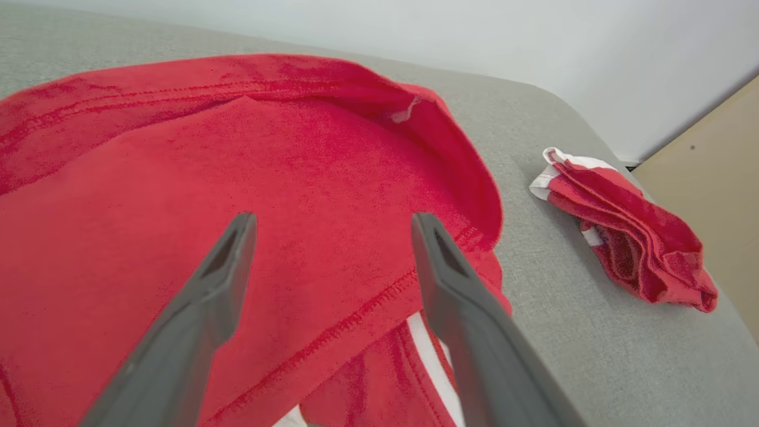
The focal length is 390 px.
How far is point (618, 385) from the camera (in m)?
0.266
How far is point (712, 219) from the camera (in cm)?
105.3
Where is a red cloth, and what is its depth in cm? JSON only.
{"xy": [646, 246], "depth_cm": 28.9}
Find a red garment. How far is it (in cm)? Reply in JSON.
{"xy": [54, 288], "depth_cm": 14.4}
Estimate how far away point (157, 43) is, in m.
0.325
